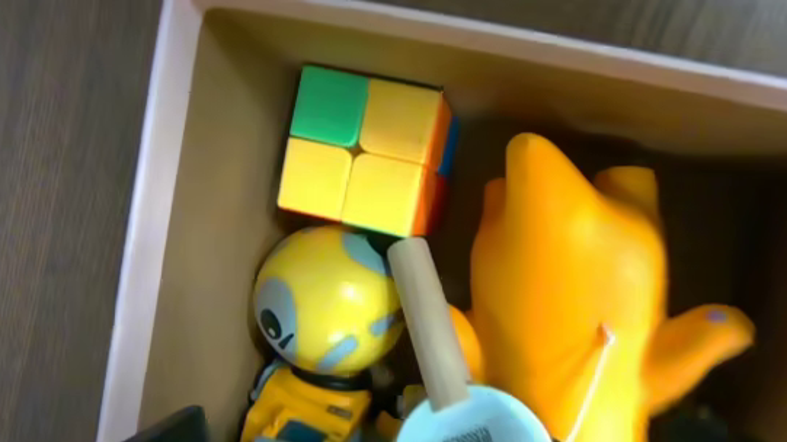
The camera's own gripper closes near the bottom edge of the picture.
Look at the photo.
- Looking at the wrist camera feed, what's the up/down separation between the coloured puzzle cube near (374, 125) and the gripper's pointing line? Measure in cm. Just the number. Count down as positive.
= -4.4
- In the tool frame, what is the left/right and up/down move toward the orange toy near (568, 274)? Measure in cm. Just the number. Use signs: + is right and down.
= 3.8, -0.8
- Must the end effector translate rightward to align with the coloured puzzle cube near (374, 125)? (Y/N)
= N
- Tell me the distance from the camera to the coloured puzzle cube near (374, 125). Measure in cm. Just the number.
= 15.9
- Along the approach direction, how far must the gripper still advance to reach the orange toy near (568, 274)? Measure in cm. Just the number.
= 5.3
